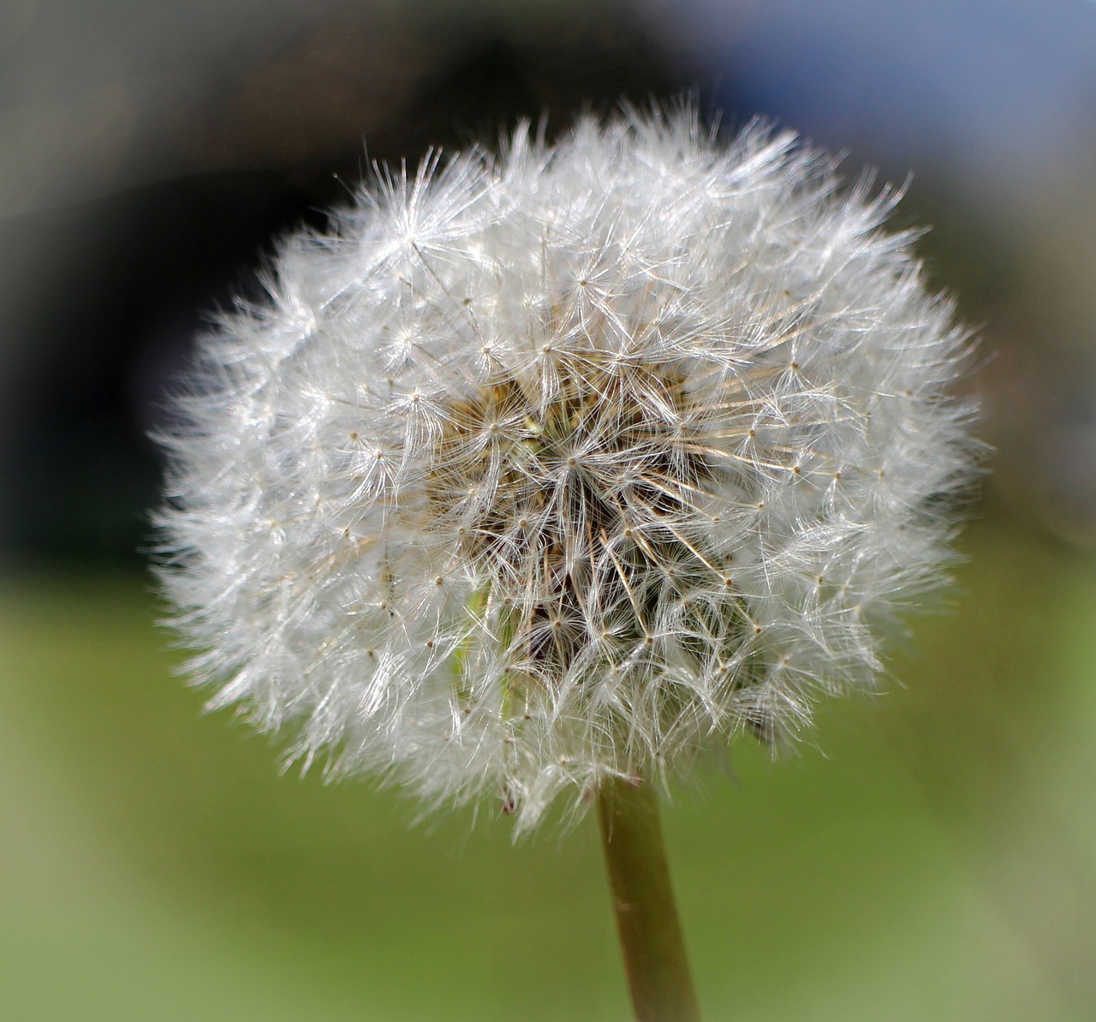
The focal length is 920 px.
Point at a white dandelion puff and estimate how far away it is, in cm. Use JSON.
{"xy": [566, 461], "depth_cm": 4.6}
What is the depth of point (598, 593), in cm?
4.6
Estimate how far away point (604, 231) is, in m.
0.051
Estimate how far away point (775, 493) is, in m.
0.047
